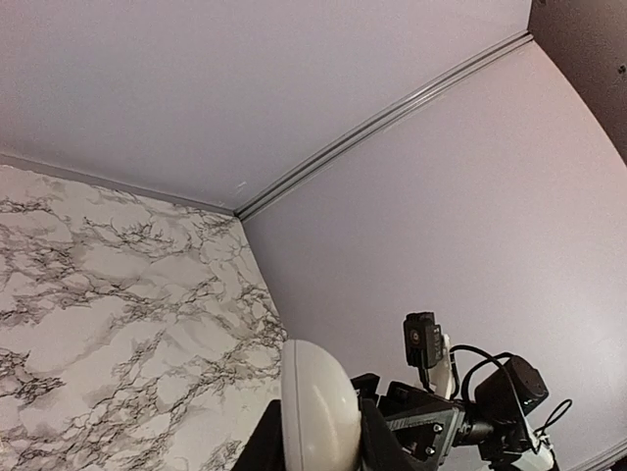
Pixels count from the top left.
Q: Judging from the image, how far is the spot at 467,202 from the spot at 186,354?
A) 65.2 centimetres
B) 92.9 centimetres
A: A
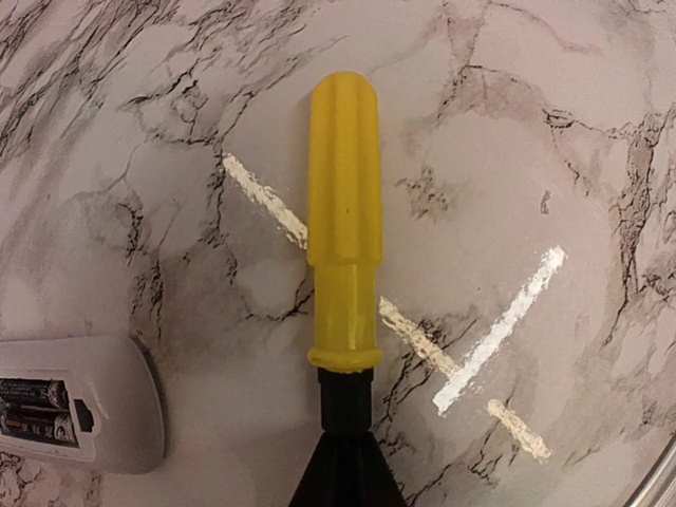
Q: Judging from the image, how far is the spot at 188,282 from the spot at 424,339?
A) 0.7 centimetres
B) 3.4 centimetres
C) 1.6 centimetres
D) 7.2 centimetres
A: D
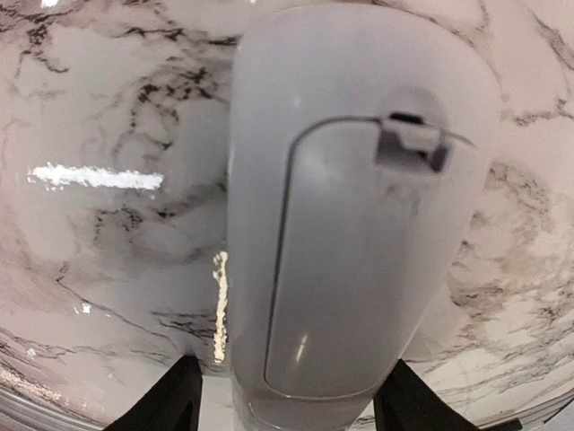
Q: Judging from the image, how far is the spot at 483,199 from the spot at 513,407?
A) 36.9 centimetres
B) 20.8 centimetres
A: B
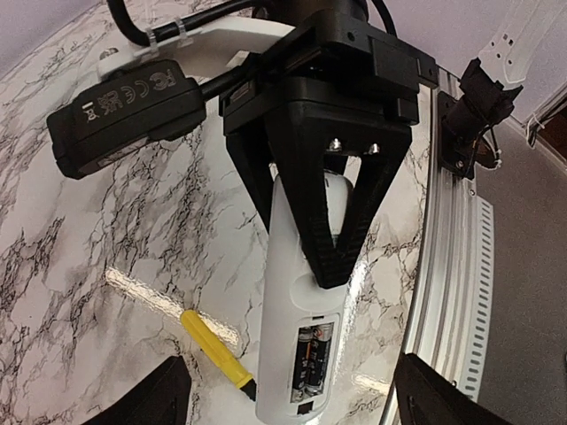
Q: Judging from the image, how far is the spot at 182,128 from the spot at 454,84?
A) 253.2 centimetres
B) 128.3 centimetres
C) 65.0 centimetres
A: C
